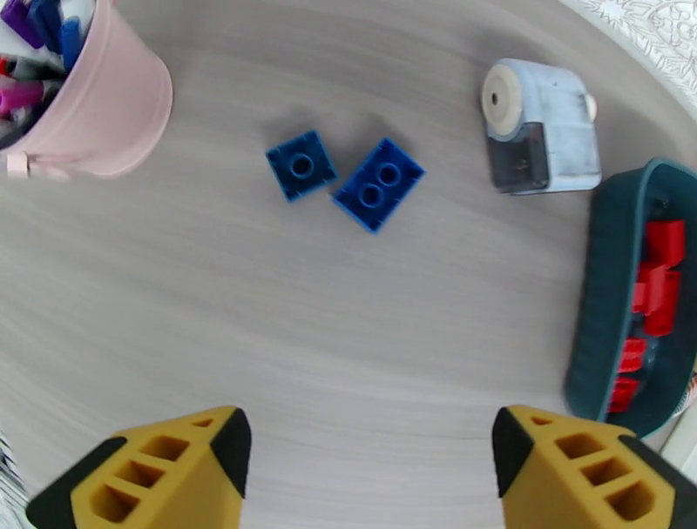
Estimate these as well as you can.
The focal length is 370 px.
Operator: Which way should a wrist camera swing, right or left, to re-center its view from the white-grey cube gadget seen at (540, 139) to the pink cup seen at (87, 104)?
Robot: Left.
Operator: To push the white-grey cube gadget seen at (540, 139) toward the gripper, which side of it should your hand go on, right or left, as seen from the camera?
Robot: Right.
Operator: After the wrist spins the camera 360 degrees about its viewing axis, where does the pink cup seen at (87, 104) appear, right or left?
Robot: Left.
